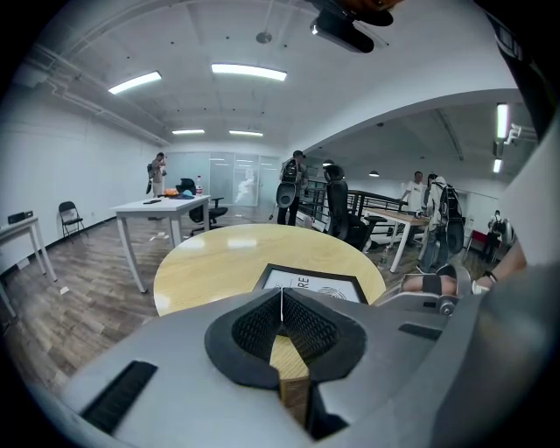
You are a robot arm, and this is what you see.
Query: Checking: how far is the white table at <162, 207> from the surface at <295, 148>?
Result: Looks like 4.72 m.
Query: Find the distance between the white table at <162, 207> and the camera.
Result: It's roughly 0.66 m from the lens.
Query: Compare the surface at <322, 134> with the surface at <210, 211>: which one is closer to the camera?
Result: The surface at <210, 211>, I think.
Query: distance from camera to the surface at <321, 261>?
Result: 0.36 m from the camera.
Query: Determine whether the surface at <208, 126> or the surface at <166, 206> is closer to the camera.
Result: The nearer one is the surface at <166, 206>.
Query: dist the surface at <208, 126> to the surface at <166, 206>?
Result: About 5.99 m.
